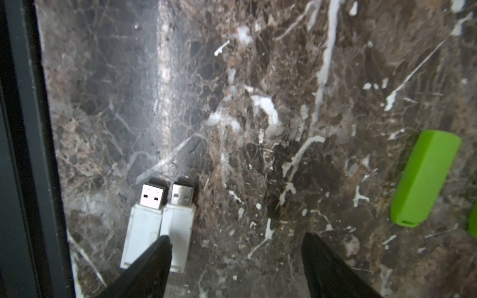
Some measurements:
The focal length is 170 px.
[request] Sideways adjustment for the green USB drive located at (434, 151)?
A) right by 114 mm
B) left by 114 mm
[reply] A
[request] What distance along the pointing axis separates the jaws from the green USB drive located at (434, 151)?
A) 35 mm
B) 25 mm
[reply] B
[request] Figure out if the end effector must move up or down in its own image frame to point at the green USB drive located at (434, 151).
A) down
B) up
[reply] B
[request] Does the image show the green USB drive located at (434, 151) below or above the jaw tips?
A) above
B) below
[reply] A
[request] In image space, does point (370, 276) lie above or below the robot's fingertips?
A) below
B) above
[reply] A
